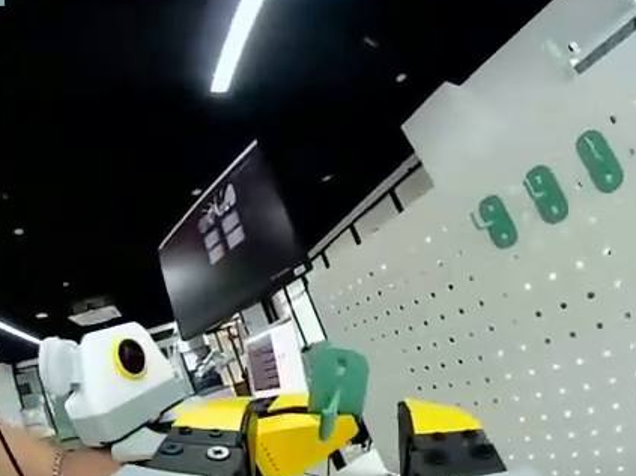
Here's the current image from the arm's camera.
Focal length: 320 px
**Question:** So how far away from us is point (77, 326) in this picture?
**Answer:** 431.8 centimetres

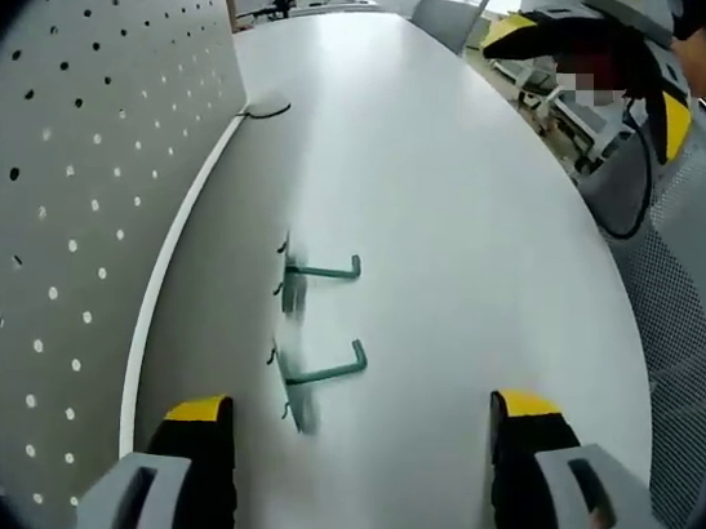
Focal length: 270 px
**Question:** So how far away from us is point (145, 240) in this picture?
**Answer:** 13.9 centimetres

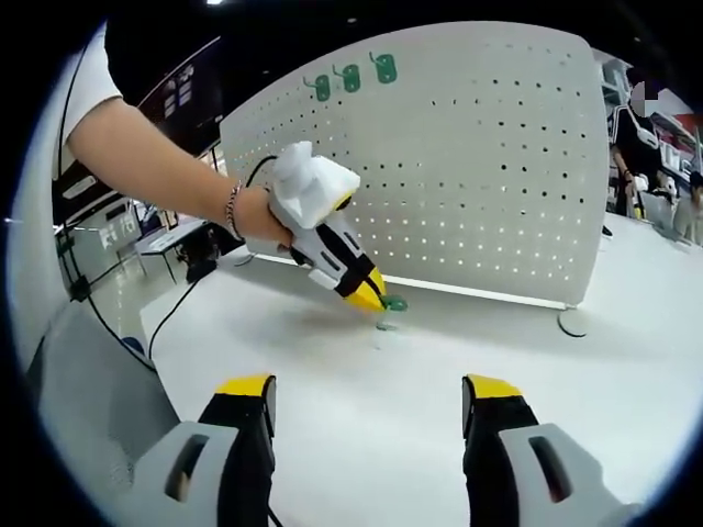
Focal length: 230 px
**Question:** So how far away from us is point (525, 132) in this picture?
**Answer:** 17.6 centimetres

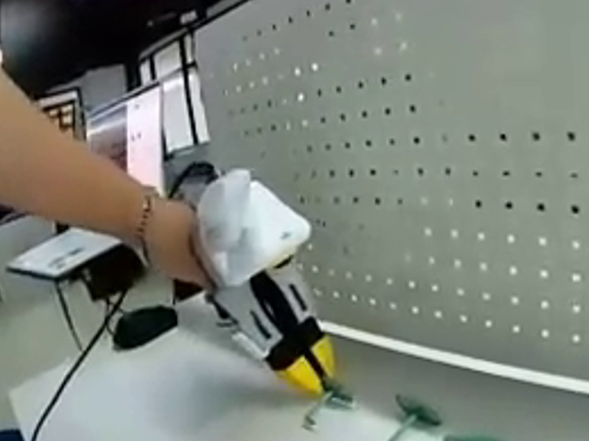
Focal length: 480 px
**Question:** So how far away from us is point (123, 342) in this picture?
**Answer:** 61.4 centimetres

